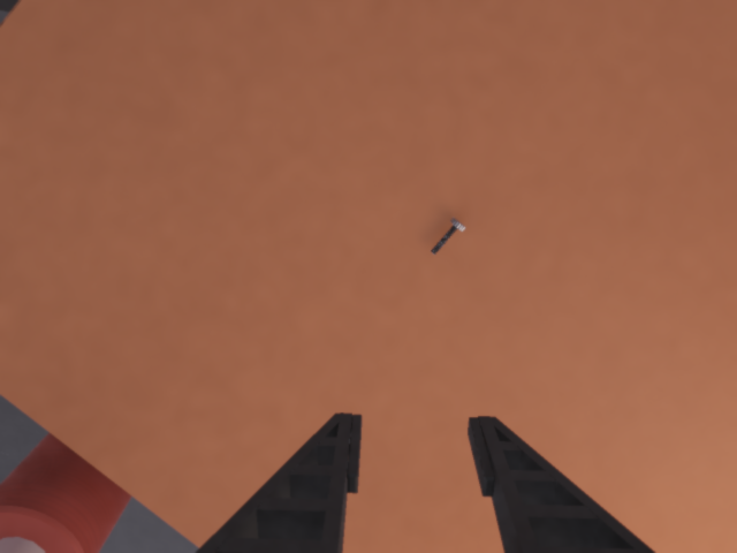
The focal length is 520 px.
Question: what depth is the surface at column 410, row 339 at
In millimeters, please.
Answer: 327 mm

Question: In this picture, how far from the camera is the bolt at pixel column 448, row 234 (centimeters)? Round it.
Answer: 30 cm

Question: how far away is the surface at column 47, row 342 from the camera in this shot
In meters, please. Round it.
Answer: 0.33 m

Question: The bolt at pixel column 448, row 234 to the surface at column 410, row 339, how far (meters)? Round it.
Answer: 0.07 m

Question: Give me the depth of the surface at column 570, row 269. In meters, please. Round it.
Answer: 0.31 m

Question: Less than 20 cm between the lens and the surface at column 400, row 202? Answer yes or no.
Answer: No

